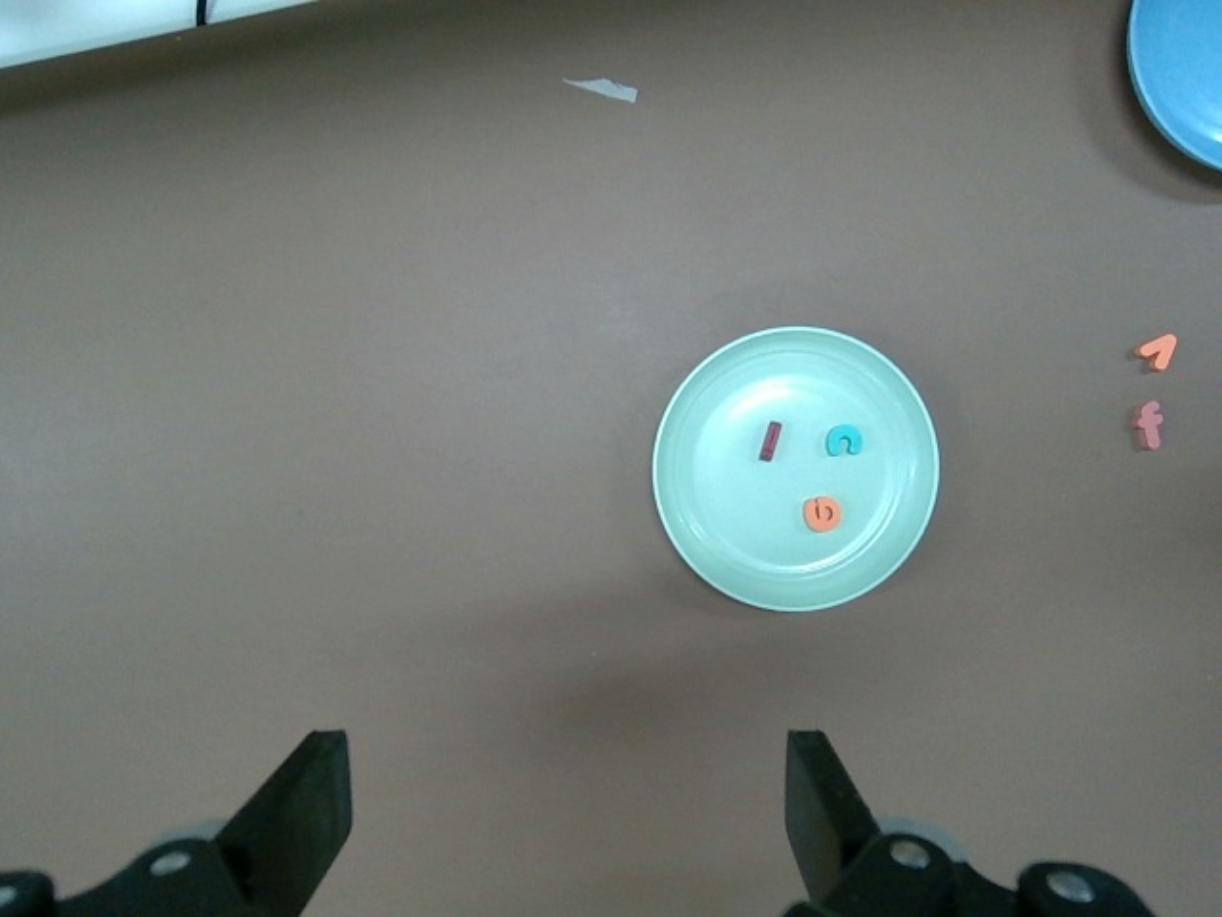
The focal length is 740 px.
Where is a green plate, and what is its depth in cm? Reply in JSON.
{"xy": [757, 526], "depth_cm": 52.9}
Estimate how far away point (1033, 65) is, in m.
0.52
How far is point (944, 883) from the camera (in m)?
0.10
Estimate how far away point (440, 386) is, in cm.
54.0
